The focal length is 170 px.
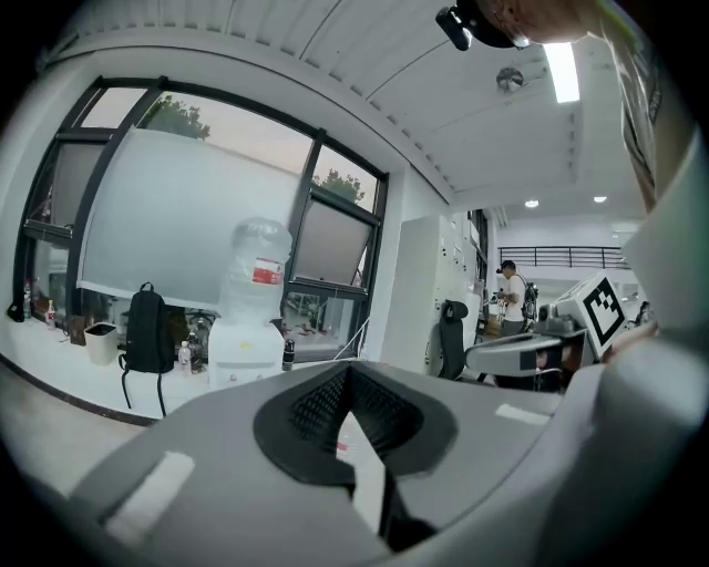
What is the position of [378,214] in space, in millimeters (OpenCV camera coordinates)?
(320, -788, 1861)

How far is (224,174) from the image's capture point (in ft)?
3.127

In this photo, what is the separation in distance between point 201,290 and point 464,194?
3.488m

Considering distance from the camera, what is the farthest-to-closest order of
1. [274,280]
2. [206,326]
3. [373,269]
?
[373,269] → [206,326] → [274,280]

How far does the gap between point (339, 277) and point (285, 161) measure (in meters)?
1.236

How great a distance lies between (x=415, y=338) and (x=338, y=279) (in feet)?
3.139

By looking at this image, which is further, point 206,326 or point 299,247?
point 299,247

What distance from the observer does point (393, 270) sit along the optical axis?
1593 mm

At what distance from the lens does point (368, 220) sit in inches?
68.21

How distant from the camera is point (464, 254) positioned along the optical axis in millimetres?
1631

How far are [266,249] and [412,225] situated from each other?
53.02 inches

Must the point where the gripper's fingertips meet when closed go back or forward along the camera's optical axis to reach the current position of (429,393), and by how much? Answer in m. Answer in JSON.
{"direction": "back", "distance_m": 0.053}

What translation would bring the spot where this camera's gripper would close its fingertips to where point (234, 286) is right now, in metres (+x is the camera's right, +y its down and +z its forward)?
(-0.469, -0.034, 0.473)

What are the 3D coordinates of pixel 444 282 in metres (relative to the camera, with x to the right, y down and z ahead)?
(0.810, 0.013, 1.331)

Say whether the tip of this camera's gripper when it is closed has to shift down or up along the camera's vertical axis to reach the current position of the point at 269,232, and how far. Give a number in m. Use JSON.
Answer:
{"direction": "up", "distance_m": 0.255}

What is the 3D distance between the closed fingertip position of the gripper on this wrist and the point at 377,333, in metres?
1.580

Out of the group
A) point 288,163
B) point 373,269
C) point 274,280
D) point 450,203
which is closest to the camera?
point 274,280

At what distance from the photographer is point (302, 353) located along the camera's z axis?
148.7 cm

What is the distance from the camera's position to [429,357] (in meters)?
1.240

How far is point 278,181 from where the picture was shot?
121.1cm

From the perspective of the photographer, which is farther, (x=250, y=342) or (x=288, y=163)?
(x=288, y=163)

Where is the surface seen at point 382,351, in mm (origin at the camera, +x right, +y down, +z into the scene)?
(303, 672, 1509)

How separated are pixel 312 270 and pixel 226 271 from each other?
974 millimetres

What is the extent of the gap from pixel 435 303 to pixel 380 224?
3.483ft

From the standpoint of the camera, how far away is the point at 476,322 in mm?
1985

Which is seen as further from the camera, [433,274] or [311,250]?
[311,250]

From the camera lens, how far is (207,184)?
2.927 ft
